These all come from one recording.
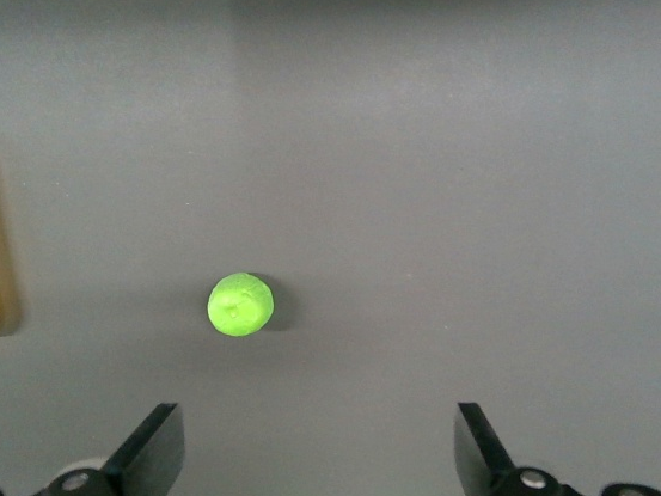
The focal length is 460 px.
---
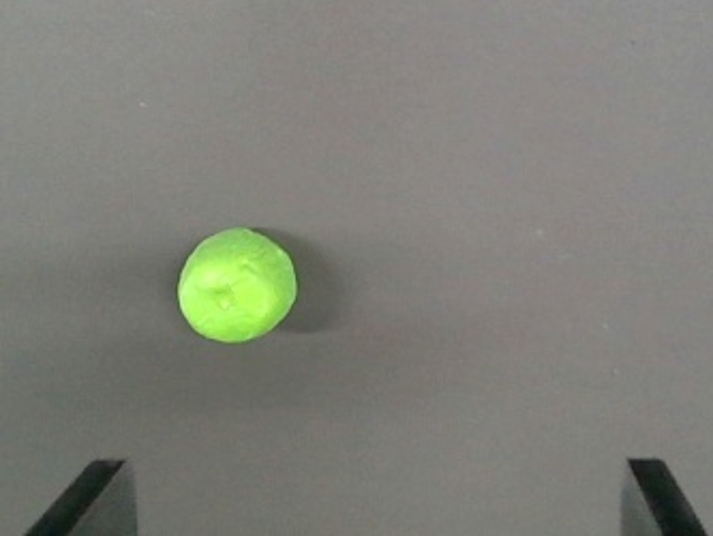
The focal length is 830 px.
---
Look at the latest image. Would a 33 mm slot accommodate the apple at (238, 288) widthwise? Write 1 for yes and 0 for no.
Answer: 0
